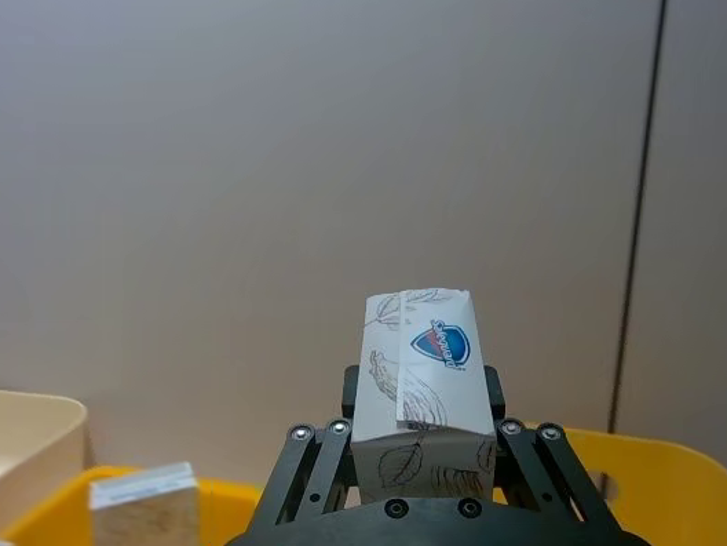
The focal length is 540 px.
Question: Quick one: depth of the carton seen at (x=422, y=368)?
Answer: Along the camera's viewing axis, the carton seen at (x=422, y=368) is 14.9 centimeters out.

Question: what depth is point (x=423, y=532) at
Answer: The depth of point (x=423, y=532) is 11.4 centimeters.

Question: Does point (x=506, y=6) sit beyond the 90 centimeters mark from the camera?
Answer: no

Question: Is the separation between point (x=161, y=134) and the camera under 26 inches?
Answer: yes

